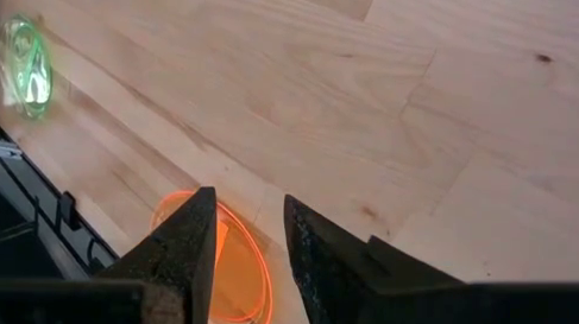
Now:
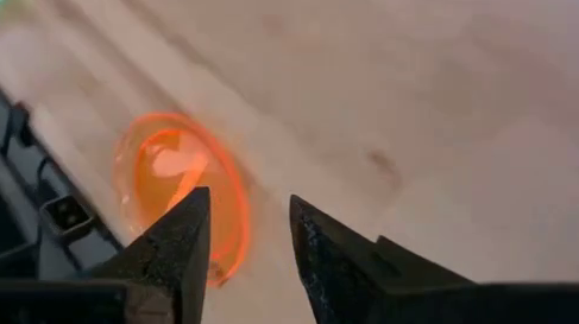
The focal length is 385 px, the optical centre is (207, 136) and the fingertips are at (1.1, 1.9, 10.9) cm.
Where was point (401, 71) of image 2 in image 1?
[371, 138]
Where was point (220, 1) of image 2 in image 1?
[216, 94]
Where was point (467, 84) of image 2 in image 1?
[426, 143]
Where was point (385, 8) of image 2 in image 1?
[347, 90]
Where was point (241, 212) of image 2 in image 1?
[264, 270]
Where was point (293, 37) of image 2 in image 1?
[278, 119]
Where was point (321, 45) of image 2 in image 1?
[302, 123]
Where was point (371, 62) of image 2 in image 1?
[345, 133]
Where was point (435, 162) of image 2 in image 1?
[416, 209]
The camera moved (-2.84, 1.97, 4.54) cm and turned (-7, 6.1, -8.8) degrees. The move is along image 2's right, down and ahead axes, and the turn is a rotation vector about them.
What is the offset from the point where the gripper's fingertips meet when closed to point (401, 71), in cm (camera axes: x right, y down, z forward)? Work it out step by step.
Match in image 1: (371, 138)
Lens distortion: small
With the camera's turn undone = (371, 138) rotated by (7, -6.1, 8.8) degrees = (326, 113)
Shift in x = 326 - 401 = -75 px
Pixels from centre = 326 - 207 = 119 px
Depth = (focal length * move right - pixels from centre * move ahead) / shift = (385 * (-2.84) - 119 * 4.54) / (-75) = (-1093.4 - 540.26) / (-75) = -1633.66 / (-75) = 21.8 cm
Right of the camera = (x - centre x) * depth / focal length = (401 - 207) * 21.8 / 385 = 11.0 cm
Down from the camera = (y - centre y) * depth / focal length = (71 - 136) * 21.8 / 385 = -3.7 cm
Offset = (right, down, depth) - fingertips = (11.0, -3.7, 21.8) - (1.1, 1.9, 10.9) = (9.9, -5.6, 10.9) cm
Between the fingers? no
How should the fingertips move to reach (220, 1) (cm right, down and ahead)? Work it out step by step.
Match in image 1: (216, 94)
Lens distortion: small
With the camera's turn undone = (216, 94) rotated by (7, -6.1, 8.8) degrees = (185, 44)
Shift in y = 44 - 1 = 43 px
Pixels from centre = 44 - 136 = -92 px
Depth = (focal length * move down - pixels from centre * move ahead) / shift = (385 * 1.97 - (-92) * 4.54) / 43 = (758.45 - (-417.68)) / 43 = 1176.13 / 43 = 27.4 cm
Right of the camera = (x - centre x) * depth / focal length = (220 - 207) * 27.4 / 385 = 0.9 cm
Down from the camera = (y - centre y) * depth / focal length = (1 - 136) * 27.4 / 385 = -9.6 cm
Offset = (right, down, depth) - fingertips = (0.9, -9.6, 27.4) - (1.1, 1.9, 10.9) = (-0.2, -11.5, 16.5) cm
Between the fingers? no
